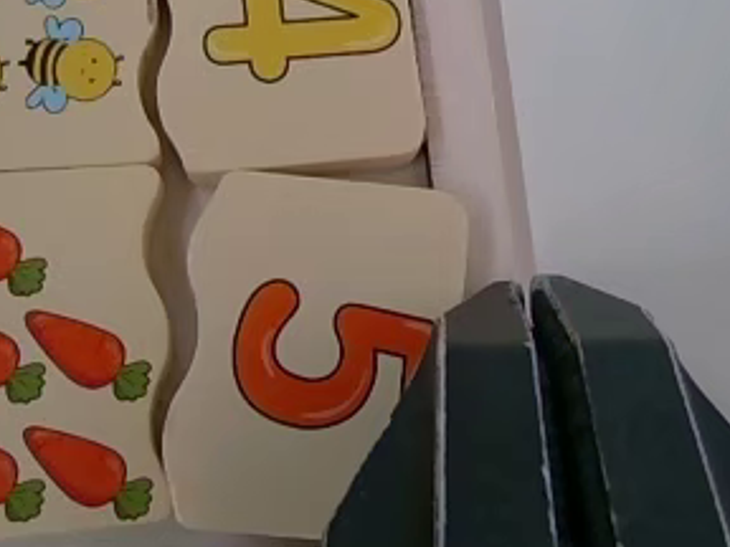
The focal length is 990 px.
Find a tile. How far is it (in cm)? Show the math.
Position in the image: (16, 335)
Edge pixels: (13, 175), (19, 534)
Apparent size = sqrt((19 - 13)**2 + (534 - 175)**2) = 359 px
Real size ~ 3.5 cm
Distance from the camera = focal length * real size / apparent size = 990 * 3.5 / 359 = 9.7 cm
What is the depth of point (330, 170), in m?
0.105
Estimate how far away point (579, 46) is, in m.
0.111
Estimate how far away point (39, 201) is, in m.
0.098
